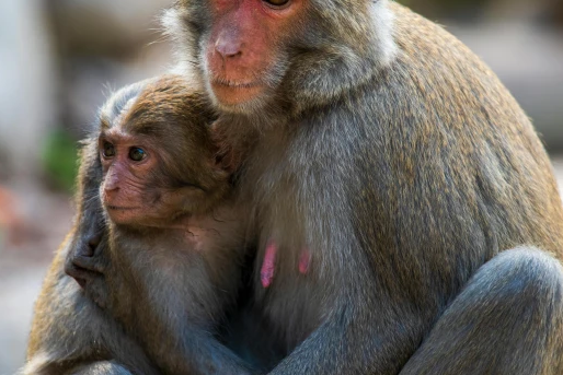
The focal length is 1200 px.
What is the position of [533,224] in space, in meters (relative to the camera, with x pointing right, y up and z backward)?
(1.13, -0.17, -5.45)

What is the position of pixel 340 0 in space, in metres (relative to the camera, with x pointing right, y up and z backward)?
(0.25, 0.80, -5.11)

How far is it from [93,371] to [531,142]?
230 centimetres

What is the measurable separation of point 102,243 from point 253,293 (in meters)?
0.77

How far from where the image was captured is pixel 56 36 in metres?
15.8

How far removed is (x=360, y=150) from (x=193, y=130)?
2.84 feet

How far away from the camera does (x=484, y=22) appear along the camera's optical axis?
2184cm

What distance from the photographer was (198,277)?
18.5 ft

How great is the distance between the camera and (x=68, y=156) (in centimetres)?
1428

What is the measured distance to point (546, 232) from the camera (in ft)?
18.0

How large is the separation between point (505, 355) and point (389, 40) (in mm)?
1441

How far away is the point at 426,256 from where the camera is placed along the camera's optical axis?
16.7ft

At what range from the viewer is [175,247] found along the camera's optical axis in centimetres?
567

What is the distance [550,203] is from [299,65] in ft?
4.65

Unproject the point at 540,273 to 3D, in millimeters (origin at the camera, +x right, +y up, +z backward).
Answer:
(1063, -355, -4978)

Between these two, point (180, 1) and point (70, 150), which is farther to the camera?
point (70, 150)

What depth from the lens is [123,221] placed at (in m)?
5.52

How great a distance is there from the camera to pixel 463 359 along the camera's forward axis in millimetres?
4970

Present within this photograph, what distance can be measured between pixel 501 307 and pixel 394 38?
4.27 ft

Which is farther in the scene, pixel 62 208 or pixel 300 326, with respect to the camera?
pixel 62 208
